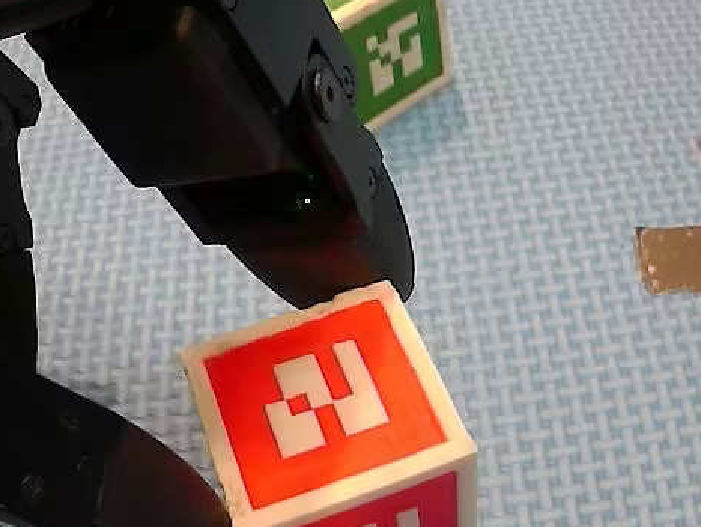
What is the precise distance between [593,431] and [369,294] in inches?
1.99

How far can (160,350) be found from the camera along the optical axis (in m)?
0.190

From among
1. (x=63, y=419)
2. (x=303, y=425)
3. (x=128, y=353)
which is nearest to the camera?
(x=63, y=419)

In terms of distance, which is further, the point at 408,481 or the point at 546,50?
the point at 546,50

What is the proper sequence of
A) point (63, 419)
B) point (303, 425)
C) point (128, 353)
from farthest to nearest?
1. point (128, 353)
2. point (303, 425)
3. point (63, 419)

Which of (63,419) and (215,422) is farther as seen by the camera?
(215,422)

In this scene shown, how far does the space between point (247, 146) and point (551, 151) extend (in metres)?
0.108

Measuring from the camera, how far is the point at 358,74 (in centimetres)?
20.2

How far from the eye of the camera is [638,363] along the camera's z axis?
174 mm

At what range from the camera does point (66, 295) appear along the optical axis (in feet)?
0.659

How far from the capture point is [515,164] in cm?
20.9

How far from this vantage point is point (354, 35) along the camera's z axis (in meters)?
0.195

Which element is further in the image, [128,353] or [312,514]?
[128,353]

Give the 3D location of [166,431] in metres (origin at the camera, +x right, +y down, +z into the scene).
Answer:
(-0.032, 0.030, 0.178)

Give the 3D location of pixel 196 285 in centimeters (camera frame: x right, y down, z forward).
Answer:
(-3.0, 0.4, 19.9)

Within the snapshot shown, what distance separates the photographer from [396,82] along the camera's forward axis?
211 millimetres

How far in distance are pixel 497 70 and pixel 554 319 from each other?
2.82 inches

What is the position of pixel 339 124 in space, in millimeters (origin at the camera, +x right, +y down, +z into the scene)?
(-1, -18, 133)

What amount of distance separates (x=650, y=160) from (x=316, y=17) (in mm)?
102

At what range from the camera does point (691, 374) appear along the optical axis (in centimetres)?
17.1

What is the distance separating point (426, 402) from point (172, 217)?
0.317 feet

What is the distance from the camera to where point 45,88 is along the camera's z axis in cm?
24.8

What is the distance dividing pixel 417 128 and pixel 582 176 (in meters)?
0.038
